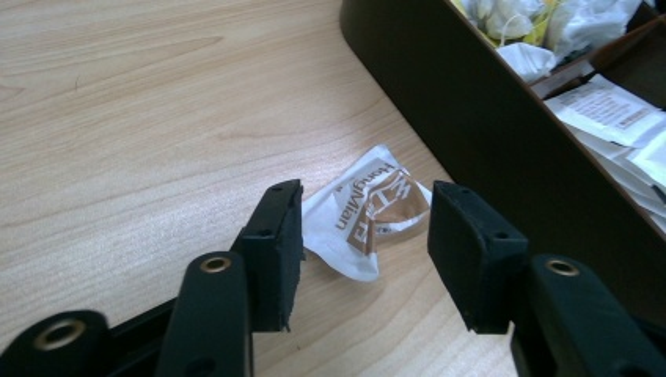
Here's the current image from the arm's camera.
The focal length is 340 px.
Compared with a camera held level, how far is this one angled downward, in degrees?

64°

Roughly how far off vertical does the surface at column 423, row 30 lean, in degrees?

1°

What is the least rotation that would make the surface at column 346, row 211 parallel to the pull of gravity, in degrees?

51°

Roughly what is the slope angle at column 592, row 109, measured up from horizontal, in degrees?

22°

